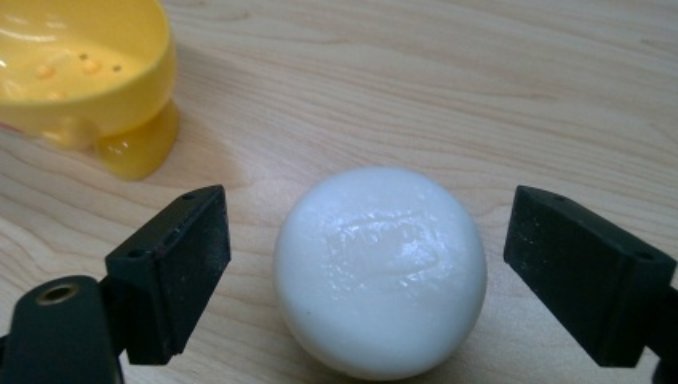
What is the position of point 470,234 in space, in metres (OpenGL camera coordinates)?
(0.040, -0.013, -0.104)

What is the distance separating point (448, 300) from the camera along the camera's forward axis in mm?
95

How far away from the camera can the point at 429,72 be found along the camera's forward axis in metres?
0.185

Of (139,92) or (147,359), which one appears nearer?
(147,359)

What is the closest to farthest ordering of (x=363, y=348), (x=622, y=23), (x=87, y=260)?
(x=363, y=348), (x=87, y=260), (x=622, y=23)

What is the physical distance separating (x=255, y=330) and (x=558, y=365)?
107mm

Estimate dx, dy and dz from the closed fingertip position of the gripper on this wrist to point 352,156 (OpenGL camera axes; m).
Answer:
(-0.002, 0.023, -0.049)

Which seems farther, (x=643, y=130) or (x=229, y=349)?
(x=643, y=130)

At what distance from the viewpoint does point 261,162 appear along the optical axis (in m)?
0.161

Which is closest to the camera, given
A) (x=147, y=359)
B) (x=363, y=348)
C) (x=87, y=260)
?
(x=147, y=359)

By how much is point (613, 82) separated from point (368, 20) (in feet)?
0.447

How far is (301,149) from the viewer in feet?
0.536

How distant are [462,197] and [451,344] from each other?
7.2cm

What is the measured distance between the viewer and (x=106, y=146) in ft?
0.477

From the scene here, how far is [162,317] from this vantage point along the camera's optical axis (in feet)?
0.210

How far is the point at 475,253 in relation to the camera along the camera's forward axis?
102mm

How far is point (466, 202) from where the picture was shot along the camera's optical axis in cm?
14.9

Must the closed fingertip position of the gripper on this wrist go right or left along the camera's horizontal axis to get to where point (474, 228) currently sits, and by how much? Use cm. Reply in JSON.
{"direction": "right", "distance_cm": 3.3}

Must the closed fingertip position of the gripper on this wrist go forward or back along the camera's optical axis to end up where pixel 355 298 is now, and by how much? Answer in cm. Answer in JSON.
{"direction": "back", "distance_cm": 1.7}

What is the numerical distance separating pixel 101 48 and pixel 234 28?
0.073 meters

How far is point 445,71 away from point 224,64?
4.74 inches

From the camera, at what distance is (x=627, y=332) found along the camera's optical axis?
0.208ft

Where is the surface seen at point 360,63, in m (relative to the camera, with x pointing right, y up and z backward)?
(0.012, 0.070, -0.190)

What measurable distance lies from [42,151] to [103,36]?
0.206 ft

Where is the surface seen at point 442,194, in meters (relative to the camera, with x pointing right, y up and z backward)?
(0.033, -0.001, -0.110)

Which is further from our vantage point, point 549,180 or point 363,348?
point 549,180

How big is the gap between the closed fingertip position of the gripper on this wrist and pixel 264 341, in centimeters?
6.0
